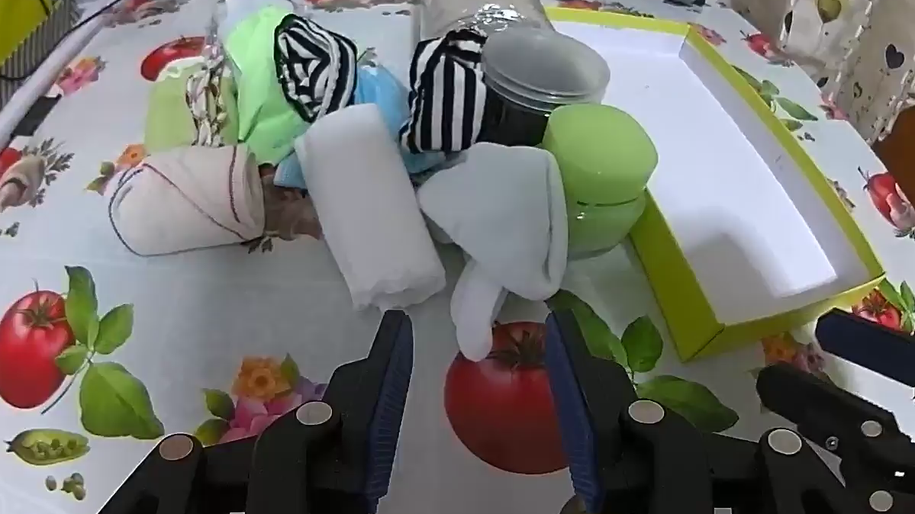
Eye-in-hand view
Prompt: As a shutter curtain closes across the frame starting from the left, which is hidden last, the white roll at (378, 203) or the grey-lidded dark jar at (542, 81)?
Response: The grey-lidded dark jar.

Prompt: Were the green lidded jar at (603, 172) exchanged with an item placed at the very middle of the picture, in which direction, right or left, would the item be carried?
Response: Right.

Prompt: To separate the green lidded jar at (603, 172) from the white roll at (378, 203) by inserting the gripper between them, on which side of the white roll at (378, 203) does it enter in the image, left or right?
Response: Right.

